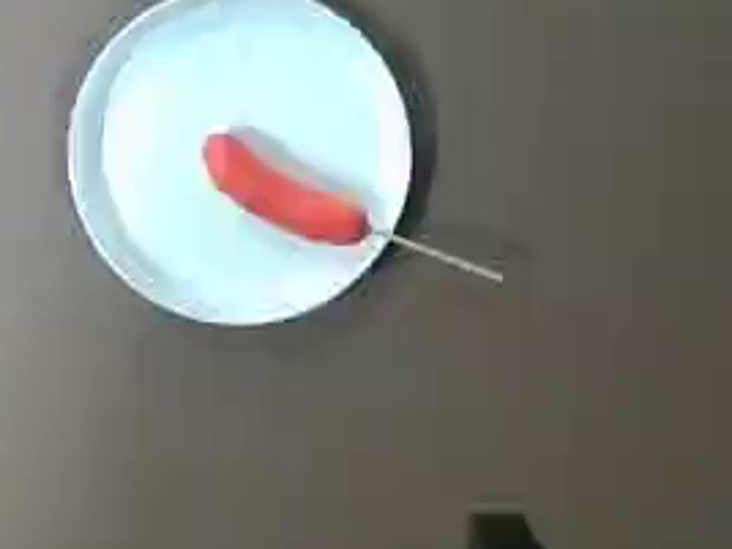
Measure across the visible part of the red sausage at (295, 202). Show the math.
Physical size: about 9.5 cm
Opposite edges: (203, 151), (360, 239)
Size in the image = sqrt((360 - 203)^2 + (239 - 151)^2) = 180 px
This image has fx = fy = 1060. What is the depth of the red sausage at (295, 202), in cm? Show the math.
Depth = focal length * physical size / size in the image = 1060 * 9.5 / 180 = 55.9 cm
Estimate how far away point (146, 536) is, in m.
0.611
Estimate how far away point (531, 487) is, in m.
0.602
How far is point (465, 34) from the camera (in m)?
0.576
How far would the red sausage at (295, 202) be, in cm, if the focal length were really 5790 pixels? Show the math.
Depth = focal length * physical size / size in the image = 5790 * 9.5 / 180 = 305.6 cm
